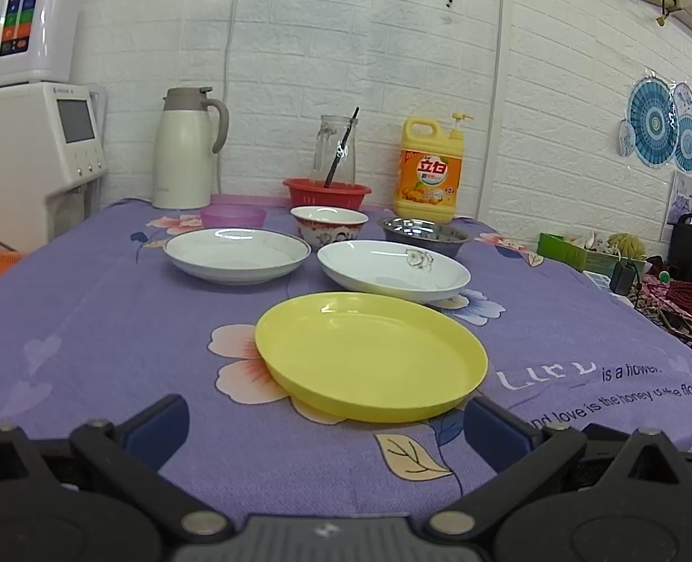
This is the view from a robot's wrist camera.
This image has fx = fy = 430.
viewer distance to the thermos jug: 30.9 inches.
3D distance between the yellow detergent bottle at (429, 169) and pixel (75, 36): 36.5 inches.
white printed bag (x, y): No white printed bag in this image.
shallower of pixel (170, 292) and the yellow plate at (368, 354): The yellow plate at (368, 354).
